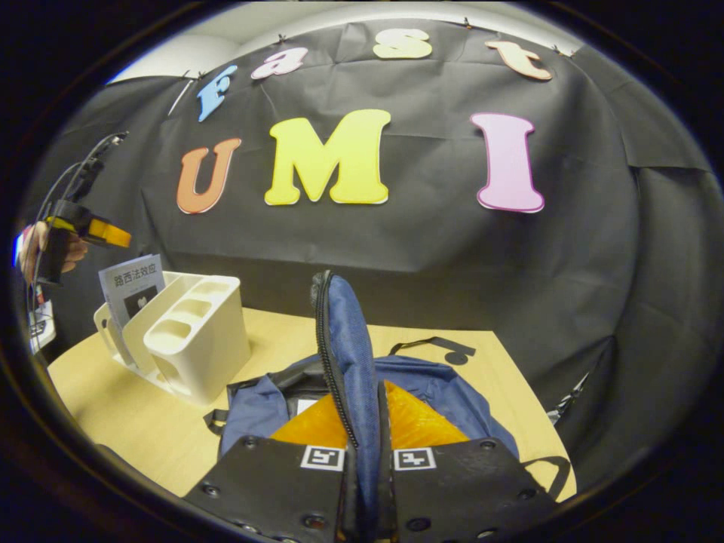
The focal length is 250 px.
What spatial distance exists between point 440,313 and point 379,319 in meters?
0.157

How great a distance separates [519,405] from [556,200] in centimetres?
51.0

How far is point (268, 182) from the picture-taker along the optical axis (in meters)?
0.606

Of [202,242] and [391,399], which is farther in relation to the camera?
[202,242]

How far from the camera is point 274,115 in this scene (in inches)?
22.38

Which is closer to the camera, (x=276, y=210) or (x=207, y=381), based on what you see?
(x=207, y=381)

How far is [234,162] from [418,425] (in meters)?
0.819

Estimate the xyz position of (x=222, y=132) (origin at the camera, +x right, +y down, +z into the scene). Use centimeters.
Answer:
(-47.5, -55.8, 62.0)

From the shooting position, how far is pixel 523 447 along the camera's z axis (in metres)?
0.213

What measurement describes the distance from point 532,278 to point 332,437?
23.68 inches

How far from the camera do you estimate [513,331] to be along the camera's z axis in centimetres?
54.3

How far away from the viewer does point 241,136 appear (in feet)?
1.981

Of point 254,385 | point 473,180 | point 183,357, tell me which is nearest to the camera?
point 183,357

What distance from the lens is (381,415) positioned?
0.096 m

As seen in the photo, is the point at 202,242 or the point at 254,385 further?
the point at 202,242

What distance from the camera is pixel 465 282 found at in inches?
21.68

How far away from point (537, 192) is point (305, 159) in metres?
0.567

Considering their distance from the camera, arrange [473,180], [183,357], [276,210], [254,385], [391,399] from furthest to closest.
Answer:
[276,210] → [473,180] → [254,385] → [183,357] → [391,399]

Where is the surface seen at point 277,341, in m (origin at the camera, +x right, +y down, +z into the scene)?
(-0.204, 0.186, 0.553)

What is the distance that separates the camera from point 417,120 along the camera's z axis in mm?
484

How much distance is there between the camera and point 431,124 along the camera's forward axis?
47.8 cm

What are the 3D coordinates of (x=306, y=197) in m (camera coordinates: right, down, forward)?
(-0.138, -0.213, 0.592)

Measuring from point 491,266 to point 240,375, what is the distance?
610mm
